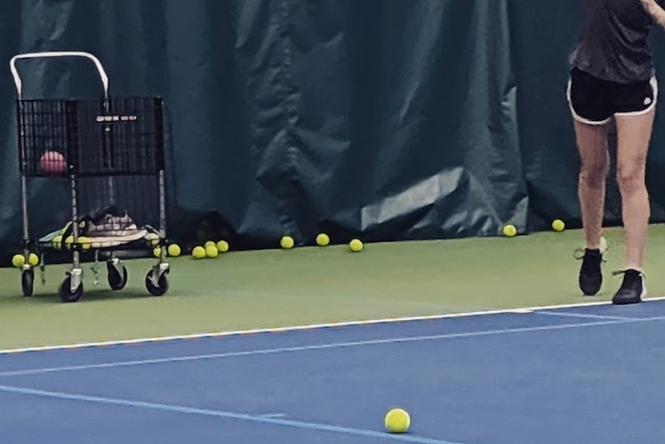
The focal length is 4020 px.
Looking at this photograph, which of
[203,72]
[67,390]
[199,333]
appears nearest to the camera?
[67,390]

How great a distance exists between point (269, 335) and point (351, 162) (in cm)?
692

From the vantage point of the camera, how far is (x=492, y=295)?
55.4 feet

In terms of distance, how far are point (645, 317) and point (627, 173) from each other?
2.77 feet

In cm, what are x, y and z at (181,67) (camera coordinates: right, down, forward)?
(-77, -79, 2056)

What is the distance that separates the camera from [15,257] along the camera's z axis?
63.3 feet

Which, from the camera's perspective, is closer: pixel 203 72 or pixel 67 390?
pixel 67 390

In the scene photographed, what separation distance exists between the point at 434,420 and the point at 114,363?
2.67 meters

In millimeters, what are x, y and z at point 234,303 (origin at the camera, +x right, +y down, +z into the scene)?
(-406, 340, 16724)

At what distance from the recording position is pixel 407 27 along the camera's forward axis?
2159 centimetres

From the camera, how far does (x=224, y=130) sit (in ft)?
68.3

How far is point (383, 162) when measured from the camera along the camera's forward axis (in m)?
21.6

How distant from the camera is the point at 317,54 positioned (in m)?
21.1

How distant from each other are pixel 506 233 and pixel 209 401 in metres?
10.3

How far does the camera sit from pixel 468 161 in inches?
861

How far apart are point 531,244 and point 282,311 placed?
512 centimetres

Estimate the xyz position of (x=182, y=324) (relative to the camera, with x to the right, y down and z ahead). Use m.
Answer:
(-0.57, 0.39, 15.41)

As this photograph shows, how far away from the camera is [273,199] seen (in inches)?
829

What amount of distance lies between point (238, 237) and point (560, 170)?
7.74ft

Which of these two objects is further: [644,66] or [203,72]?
[203,72]

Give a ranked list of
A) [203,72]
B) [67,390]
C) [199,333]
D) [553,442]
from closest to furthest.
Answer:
[553,442] → [67,390] → [199,333] → [203,72]

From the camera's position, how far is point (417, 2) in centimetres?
2162

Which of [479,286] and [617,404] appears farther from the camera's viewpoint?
[479,286]
